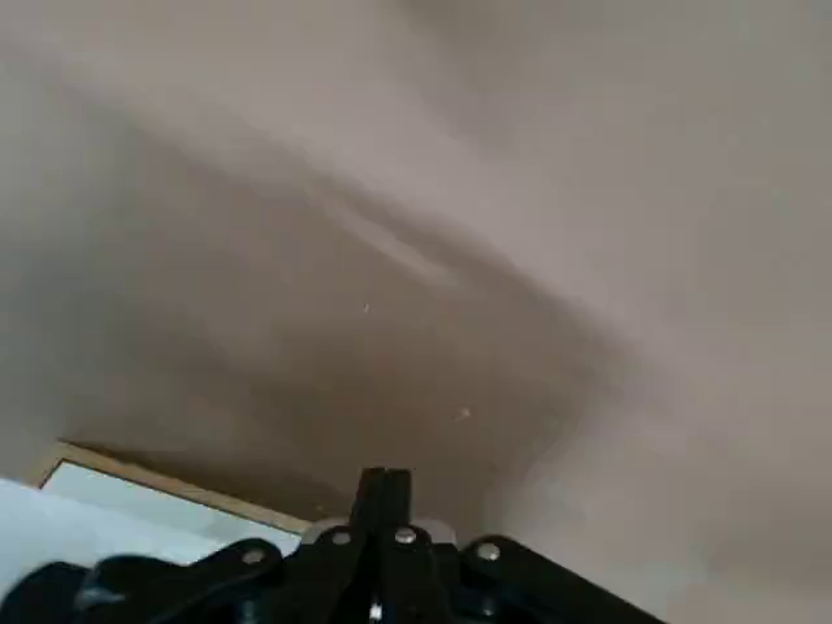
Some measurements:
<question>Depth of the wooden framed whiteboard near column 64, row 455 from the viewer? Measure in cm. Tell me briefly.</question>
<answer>Looks like 34.3 cm.</answer>
